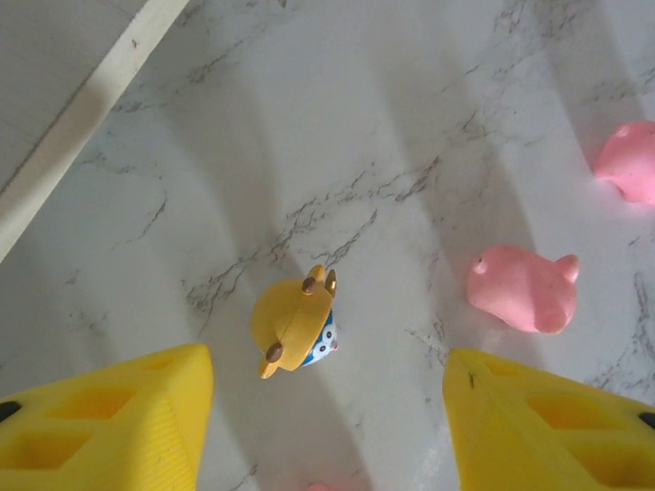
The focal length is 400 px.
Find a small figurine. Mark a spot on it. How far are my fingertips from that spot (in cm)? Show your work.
Where the fingertips would meet: at (330, 368), depth ≈ 9.5 cm
Small figurine: at (294, 331), depth ≈ 12.1 cm
Forward = object depth - fingertip depth = 12.1 - 9.5 = 2.6 cm
Right of the fingertips ≈ -1.1 cm
Down from the fingertips ≈ -0.3 cm
Straight-line distance = √(forward² + right² + down²) = √(2.6² + (-1.1)² + (-0.3)²) = 2.8 cm
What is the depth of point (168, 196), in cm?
16.4
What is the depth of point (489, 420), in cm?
7.0
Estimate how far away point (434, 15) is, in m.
0.196
